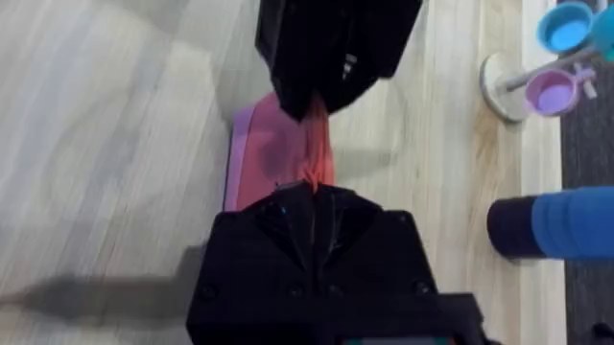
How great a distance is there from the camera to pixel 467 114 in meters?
0.455

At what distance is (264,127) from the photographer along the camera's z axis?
27.8cm

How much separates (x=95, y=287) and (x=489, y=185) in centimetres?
43.3

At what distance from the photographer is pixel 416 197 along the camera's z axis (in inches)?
15.44

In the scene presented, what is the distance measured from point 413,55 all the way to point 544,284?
0.338 m

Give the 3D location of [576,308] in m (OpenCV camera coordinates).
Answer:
(1.358, 0.723, 1.795)

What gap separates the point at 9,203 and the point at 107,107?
0.095 meters

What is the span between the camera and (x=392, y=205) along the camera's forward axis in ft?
1.242

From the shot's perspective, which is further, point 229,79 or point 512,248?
point 512,248

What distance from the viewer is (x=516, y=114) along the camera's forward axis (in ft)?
1.577

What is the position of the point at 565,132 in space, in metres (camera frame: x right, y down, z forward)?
(1.498, -0.206, 2.062)

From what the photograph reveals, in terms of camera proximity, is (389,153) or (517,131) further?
(517,131)

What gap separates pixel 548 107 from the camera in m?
0.439

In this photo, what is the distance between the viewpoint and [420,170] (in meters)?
0.403

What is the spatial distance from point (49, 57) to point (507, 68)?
53.4 centimetres

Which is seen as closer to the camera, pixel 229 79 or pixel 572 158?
pixel 229 79

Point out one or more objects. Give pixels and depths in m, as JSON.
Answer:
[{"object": "stand", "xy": [552, 66], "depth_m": 0.433}]

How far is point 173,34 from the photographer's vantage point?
31.5cm
